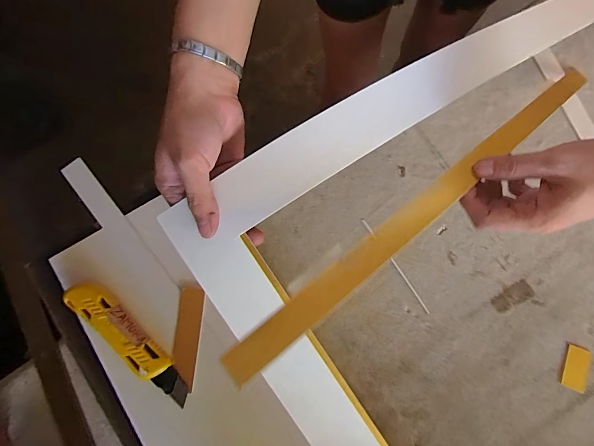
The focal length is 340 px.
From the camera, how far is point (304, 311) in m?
0.236

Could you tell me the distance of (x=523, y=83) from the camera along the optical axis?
0.410 metres

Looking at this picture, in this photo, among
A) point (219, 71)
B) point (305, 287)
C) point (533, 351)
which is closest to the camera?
point (305, 287)

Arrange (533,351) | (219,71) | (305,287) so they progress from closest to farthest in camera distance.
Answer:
1. (305,287)
2. (219,71)
3. (533,351)

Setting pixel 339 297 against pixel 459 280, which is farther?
pixel 459 280

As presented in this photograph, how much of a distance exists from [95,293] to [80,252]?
51 mm

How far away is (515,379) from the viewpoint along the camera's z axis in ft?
1.127

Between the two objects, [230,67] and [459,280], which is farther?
[459,280]

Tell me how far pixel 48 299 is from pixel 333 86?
53.5 centimetres

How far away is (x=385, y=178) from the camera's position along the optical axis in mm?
395

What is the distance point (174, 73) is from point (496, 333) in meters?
0.406

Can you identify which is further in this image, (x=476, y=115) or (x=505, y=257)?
(x=476, y=115)

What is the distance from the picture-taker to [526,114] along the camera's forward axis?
0.337m

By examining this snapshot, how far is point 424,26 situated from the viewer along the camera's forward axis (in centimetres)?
59.8

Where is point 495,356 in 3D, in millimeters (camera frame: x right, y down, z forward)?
(218, 145, 352)

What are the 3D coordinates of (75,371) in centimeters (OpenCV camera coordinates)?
(-23.0, 15.5, 37.1)

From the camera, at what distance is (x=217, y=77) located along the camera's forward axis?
28.4cm

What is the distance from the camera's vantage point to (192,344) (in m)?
0.363

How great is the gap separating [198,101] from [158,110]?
1.871 meters

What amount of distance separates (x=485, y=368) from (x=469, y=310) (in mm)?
63

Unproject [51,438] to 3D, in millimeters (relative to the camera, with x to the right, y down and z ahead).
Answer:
(-258, 228, 377)

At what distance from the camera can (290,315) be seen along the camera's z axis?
235 millimetres

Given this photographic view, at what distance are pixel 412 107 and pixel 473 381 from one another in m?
0.294
